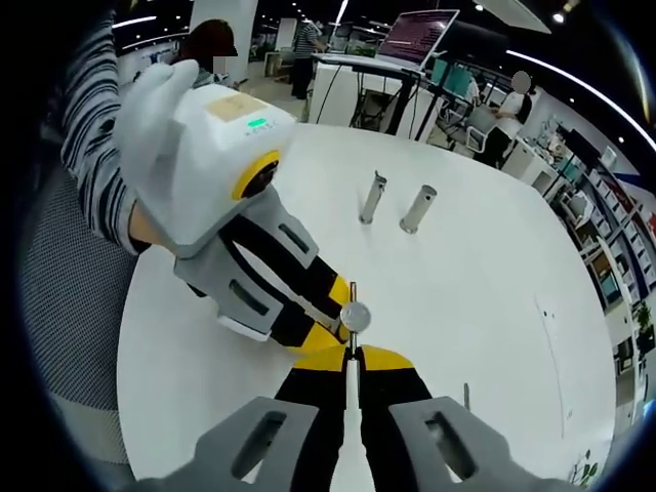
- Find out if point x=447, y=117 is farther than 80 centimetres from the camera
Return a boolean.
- True
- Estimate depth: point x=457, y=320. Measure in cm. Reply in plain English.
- In this image, the depth of point x=457, y=320 is roughly 20.6 centimetres.
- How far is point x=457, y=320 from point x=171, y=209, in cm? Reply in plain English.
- Measured in 3D, the distance from point x=457, y=320 to point x=171, y=209 is 25.6 centimetres.
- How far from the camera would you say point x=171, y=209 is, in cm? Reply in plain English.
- Point x=171, y=209 lies at roughly 6.1 centimetres from the camera.
